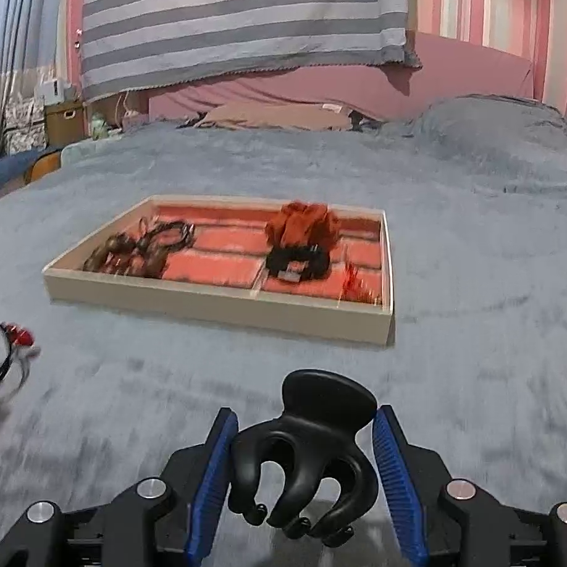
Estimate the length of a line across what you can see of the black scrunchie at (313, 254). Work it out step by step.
True size ≈ 6.5 cm
Edge pixels: (265, 265), (330, 262)
Apparent size = √((330 - 265)² + (265 - 262)²) = 65 px
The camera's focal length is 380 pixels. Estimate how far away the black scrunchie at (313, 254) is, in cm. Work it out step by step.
Depth = focal length · true size / apparent size = 380 · 6.5 / 65 = 38.0 cm
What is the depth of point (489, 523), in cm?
6.2
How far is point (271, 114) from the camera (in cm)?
149.9
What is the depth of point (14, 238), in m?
0.476
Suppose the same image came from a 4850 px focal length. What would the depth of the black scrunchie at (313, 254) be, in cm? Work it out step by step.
Depth = focal length · true size / apparent size = 4850 · 6.5 / 65 = 485.0 cm
